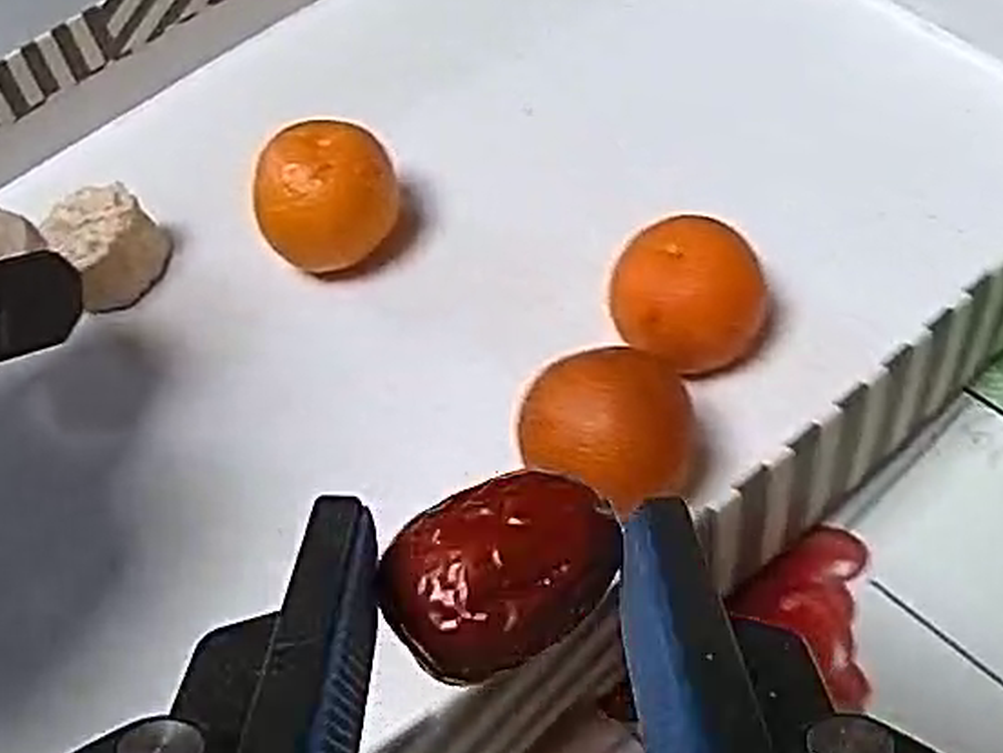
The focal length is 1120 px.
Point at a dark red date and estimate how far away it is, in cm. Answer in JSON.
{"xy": [484, 579], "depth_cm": 11.5}
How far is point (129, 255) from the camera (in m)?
0.258
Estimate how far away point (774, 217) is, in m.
0.245
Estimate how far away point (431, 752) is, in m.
0.148
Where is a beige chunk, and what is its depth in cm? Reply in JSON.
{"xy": [120, 250], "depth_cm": 25.5}
